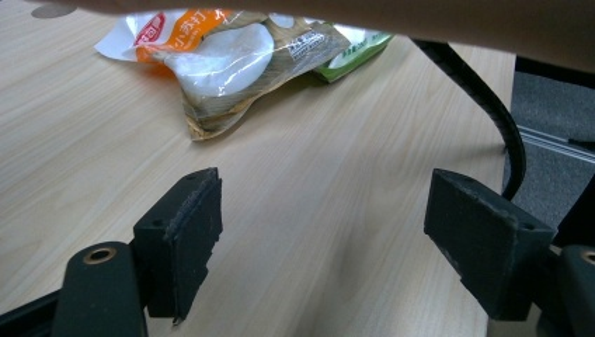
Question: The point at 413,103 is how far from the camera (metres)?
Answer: Somewhere near 0.266 metres.

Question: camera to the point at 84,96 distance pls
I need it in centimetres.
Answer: Close to 26.5 centimetres.

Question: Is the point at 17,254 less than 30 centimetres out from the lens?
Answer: yep

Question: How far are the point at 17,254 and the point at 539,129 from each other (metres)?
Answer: Approximately 1.543 metres.

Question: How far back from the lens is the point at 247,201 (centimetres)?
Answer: Estimated at 19.8 centimetres.

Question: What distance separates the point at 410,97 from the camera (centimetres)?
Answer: It's 27.0 centimetres away.

